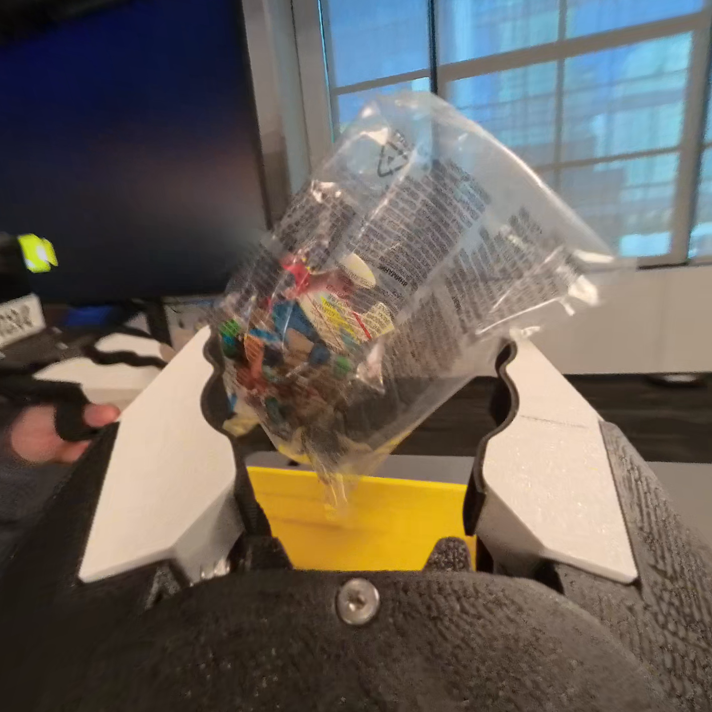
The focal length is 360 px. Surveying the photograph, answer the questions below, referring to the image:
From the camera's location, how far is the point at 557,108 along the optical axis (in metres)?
2.242

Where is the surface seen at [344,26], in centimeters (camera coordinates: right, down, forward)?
(-7.3, -220.0, 237.6)

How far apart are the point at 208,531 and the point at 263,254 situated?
0.450 ft

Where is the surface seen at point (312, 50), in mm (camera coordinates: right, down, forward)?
(-287, -2045, 2384)

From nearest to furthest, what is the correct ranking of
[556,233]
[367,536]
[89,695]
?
1. [89,695]
2. [556,233]
3. [367,536]

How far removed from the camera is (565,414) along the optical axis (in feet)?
0.284

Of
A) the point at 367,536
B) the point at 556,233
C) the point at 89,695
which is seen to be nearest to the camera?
the point at 89,695

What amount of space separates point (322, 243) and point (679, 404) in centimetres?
269.9

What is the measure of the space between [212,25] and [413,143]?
1438mm

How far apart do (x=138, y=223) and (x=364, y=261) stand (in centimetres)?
153.5

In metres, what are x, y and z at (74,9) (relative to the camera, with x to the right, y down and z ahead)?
(-0.942, -1.165, 1.210)

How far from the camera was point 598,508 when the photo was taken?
6.6cm

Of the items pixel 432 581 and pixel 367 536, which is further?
pixel 367 536

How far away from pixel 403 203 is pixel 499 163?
3.7cm

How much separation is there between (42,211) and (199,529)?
6.370 feet

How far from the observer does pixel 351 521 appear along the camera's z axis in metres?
0.332

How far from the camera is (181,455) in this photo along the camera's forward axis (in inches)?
3.07

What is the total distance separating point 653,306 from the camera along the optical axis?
2.311 m

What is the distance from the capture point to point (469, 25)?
2.228 metres

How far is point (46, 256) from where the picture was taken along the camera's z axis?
1501 millimetres

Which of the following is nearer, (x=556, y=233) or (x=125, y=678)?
(x=125, y=678)

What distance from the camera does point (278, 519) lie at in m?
0.356
